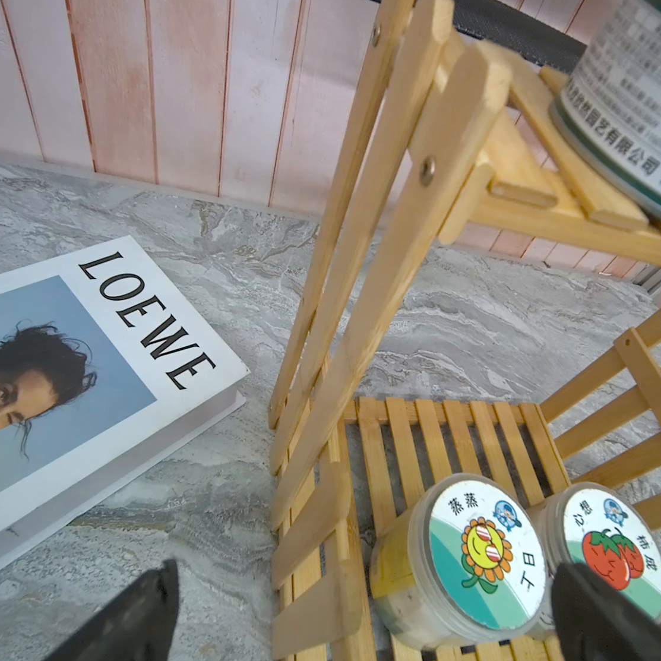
Please report the left/right offset of the sunflower-lidded jar at [459, 576] from the gripper. In millimetres, please. Roughly is fine. Digits only. Count right as positive.
50
How far should I advance the hand so its fingertips are level with the sunflower-lidded jar at [459, 576] (millimetres)? Roughly is fine. Digits only.
76
